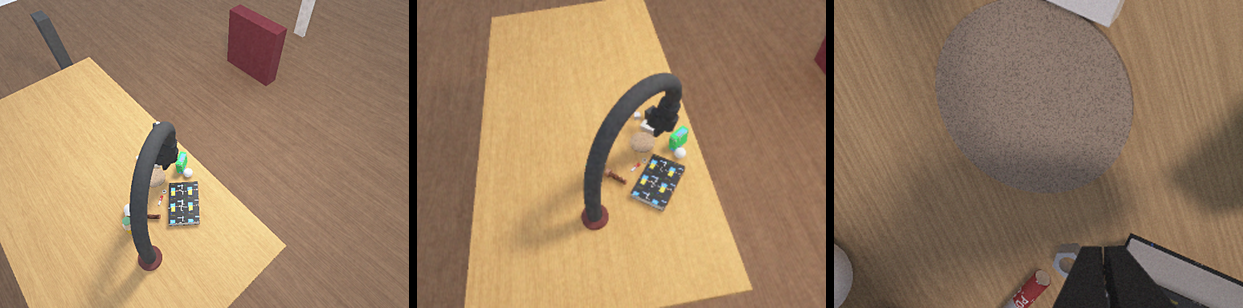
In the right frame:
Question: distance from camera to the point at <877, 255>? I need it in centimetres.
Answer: 32.0 centimeters

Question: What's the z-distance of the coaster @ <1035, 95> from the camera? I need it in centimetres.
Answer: 23.1 centimeters

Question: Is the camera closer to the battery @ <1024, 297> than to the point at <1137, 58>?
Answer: No

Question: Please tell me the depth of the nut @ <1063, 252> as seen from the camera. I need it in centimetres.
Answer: 26.2 centimeters

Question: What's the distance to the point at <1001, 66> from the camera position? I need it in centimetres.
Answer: 23.0 centimeters

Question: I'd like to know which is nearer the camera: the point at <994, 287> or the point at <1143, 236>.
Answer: The point at <1143, 236>

